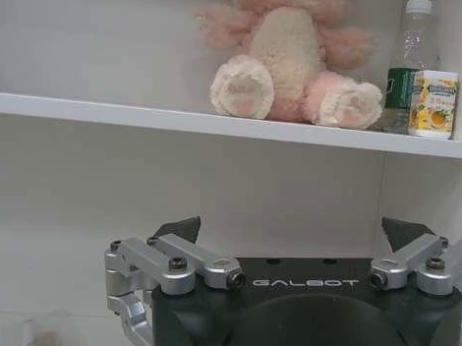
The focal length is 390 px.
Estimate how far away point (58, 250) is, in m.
0.603
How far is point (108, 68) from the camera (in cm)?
59.4
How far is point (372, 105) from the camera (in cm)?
44.1
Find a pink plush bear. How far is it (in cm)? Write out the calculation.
Location: (281, 32)
Opposite edges: (215, 48), (349, 28)
Apparent size = √((349 - 215)² + (48 - 28)²) = 135 px
Real size ≈ 19.0 cm
Distance = focal length × real size / apparent size = 390 × 19.0 / 135 = 54.9 cm
